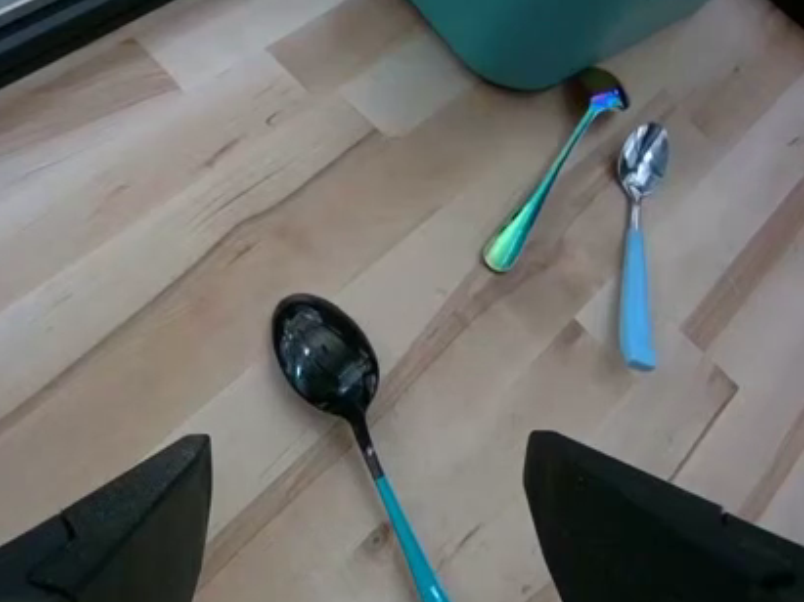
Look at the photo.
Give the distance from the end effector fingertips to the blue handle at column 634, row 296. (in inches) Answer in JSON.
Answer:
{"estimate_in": 10.6}
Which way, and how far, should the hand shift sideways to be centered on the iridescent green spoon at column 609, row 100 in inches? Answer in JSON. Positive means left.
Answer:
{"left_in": -6.4}
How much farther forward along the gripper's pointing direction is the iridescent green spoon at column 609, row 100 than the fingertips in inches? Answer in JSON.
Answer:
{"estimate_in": 11.8}
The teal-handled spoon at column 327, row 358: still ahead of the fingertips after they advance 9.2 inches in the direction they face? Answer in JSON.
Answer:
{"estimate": false}
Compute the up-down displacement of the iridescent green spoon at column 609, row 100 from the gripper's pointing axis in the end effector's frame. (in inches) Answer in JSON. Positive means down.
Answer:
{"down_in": -2.6}
